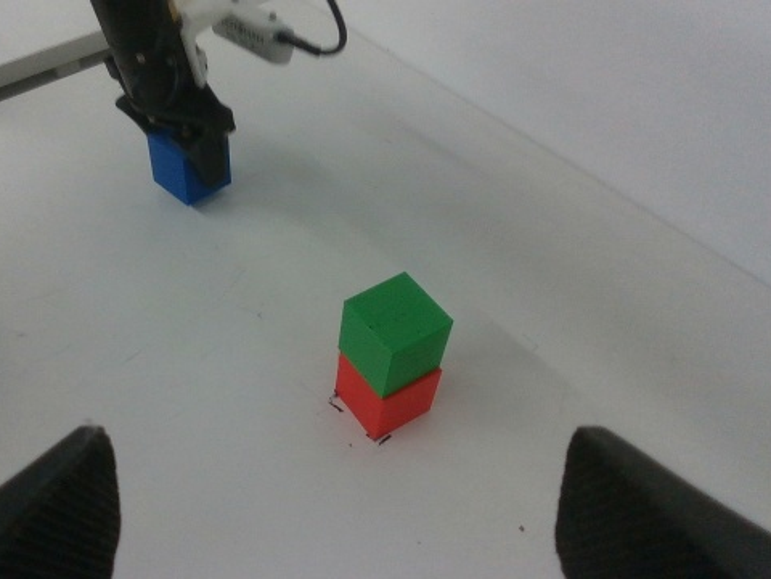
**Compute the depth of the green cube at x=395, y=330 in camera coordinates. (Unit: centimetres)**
44.0 cm.

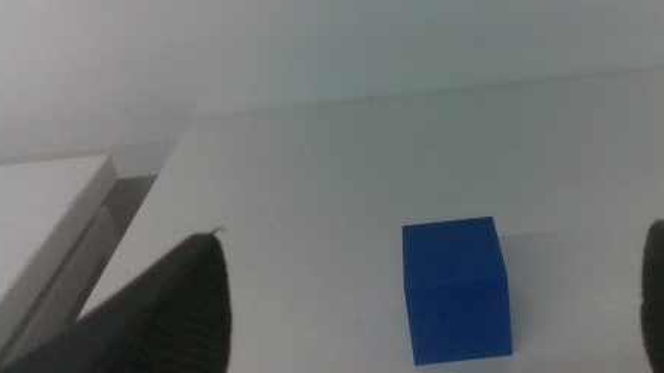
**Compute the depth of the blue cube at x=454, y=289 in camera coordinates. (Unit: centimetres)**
31.9 cm.

